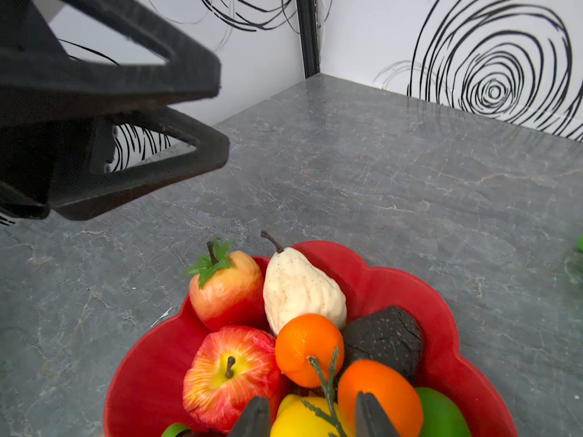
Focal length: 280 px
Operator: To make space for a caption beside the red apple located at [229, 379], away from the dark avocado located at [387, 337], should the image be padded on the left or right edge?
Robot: left
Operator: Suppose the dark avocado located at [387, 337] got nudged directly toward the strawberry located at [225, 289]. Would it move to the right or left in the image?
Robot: left
